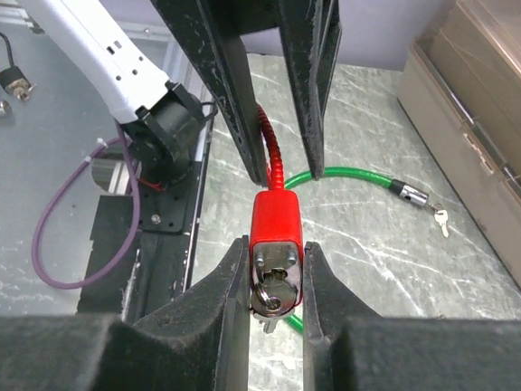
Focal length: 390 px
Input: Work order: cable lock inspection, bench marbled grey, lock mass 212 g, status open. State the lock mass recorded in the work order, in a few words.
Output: 212 g
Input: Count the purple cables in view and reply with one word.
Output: One
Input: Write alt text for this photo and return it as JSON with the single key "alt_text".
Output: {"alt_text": "A gripper holds a red cable lock above a marbled grey surface, with a green cable lock and keys lying behind it."}
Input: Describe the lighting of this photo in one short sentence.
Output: The scene is evenly lit and bright enough to see clearly.
Input: Give the straight-line distance between the key seen at [271, 298] and the tool tip. Report lengths in mm. A rough figure will do. Don't use digits.
Output: twenty-nine millimetres
